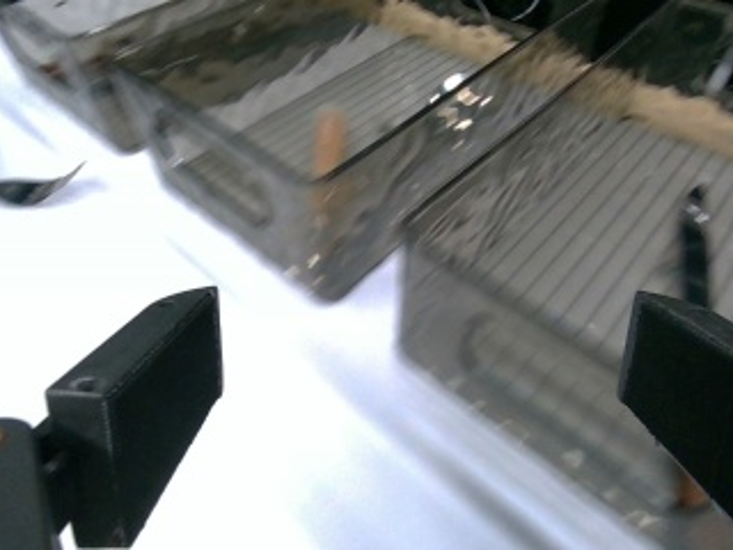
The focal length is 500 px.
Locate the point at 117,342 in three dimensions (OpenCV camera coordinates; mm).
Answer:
(-36, 10, 73)

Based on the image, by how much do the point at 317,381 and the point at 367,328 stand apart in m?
0.034

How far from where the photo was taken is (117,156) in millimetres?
323

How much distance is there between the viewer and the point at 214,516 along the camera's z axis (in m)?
0.182

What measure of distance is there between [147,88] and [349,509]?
204 millimetres

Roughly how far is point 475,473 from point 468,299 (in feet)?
0.244

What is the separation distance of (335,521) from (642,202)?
0.237 m

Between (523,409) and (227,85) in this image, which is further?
(227,85)

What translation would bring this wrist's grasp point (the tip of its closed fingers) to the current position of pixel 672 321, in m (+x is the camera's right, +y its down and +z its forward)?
(0.041, 0.001, -0.031)

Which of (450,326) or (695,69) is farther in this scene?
(695,69)

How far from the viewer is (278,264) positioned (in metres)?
0.249

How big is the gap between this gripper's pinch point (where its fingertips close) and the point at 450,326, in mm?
73

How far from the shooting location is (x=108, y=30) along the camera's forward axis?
0.274 meters

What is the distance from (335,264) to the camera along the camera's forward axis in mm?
225

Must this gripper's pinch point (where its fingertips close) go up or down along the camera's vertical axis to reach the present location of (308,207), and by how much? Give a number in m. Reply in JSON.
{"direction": "up", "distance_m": 0.033}

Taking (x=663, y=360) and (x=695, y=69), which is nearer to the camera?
(x=663, y=360)

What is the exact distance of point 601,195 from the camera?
286 mm

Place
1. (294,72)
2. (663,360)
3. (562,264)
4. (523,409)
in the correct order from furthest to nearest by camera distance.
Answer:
(294,72) > (562,264) > (523,409) > (663,360)

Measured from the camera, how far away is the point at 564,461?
0.595 ft

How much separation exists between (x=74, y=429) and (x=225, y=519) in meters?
0.141

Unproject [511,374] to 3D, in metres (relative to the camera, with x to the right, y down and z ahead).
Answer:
(0.050, 0.035, 0.172)

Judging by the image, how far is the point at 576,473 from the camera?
0.180 meters

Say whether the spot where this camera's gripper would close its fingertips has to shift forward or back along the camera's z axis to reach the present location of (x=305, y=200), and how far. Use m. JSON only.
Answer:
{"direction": "forward", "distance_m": 0.079}

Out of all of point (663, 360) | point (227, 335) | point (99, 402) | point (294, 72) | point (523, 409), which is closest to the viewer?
point (99, 402)

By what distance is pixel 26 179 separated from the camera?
0.311 m

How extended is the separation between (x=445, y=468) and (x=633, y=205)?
19.0cm

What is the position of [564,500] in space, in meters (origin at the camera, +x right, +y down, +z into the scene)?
(0.073, 0.083, 0.181)
